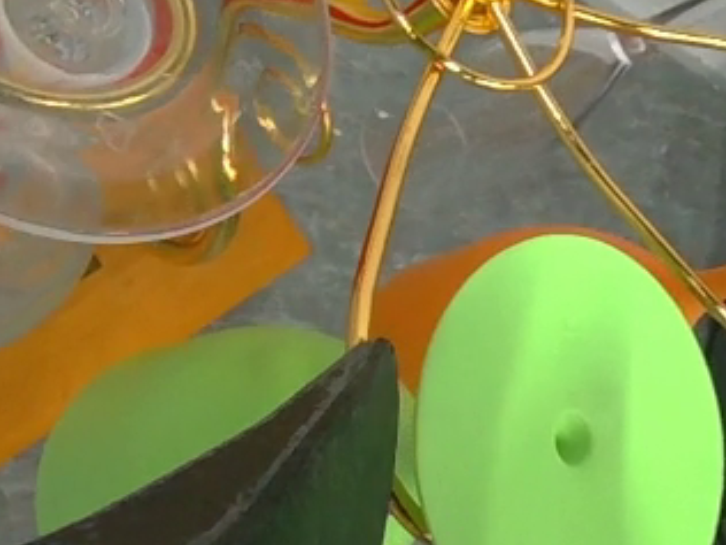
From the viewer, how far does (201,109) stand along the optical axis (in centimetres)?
15.6

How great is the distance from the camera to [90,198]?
143 millimetres

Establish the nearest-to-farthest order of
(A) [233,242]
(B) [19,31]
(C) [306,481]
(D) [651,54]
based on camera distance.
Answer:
(C) [306,481]
(B) [19,31]
(A) [233,242]
(D) [651,54]

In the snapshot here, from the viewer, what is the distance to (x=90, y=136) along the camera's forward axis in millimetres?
146

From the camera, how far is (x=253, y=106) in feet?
0.526

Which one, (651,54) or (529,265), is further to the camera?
(651,54)

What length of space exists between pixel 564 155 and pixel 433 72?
1.532ft

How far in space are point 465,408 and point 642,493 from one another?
0.141 feet

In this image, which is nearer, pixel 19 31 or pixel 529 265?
pixel 19 31

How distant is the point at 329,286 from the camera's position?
554 mm

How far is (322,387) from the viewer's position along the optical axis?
0.412 ft

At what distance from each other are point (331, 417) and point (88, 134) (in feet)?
0.190

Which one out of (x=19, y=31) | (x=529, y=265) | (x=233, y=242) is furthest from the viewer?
(x=233, y=242)

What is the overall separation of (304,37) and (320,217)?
0.393m

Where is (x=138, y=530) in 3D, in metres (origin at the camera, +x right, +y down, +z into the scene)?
(-0.018, 0.021, 0.087)

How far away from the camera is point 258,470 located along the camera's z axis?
10.0 centimetres

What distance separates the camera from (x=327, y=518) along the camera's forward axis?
0.102 m

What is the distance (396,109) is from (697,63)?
305mm

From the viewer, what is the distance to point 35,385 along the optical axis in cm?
45.4

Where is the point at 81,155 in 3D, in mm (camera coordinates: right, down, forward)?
(-37, -16, 145)

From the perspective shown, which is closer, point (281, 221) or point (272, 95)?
point (272, 95)

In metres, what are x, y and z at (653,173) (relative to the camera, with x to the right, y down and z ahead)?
(0.214, -0.073, 0.708)

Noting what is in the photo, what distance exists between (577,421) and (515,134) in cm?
48.8
